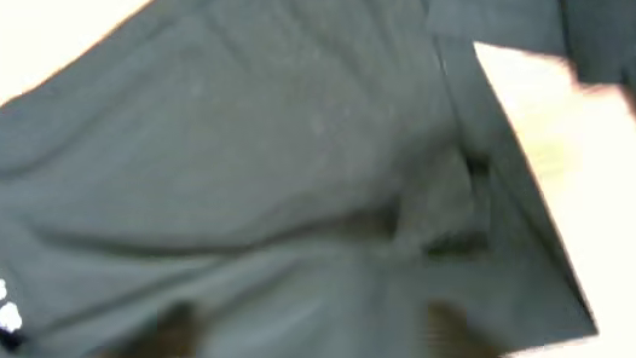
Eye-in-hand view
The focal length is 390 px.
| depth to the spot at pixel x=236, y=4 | 21.7 centimeters. |
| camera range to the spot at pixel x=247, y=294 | 25.9 centimeters. |
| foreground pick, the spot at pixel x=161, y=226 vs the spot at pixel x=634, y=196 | The spot at pixel x=634, y=196. |
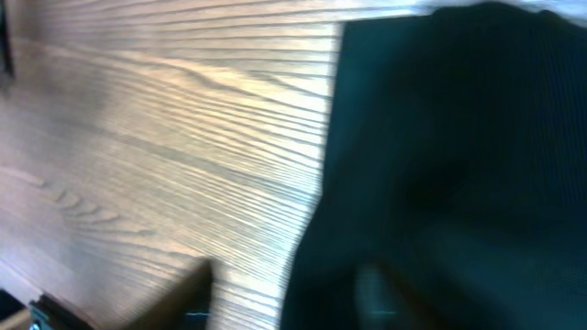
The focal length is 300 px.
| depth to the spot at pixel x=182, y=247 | 27.9 centimeters. |
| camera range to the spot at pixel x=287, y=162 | 20.7 centimeters. |
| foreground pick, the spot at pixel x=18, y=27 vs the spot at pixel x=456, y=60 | The spot at pixel x=456, y=60. |
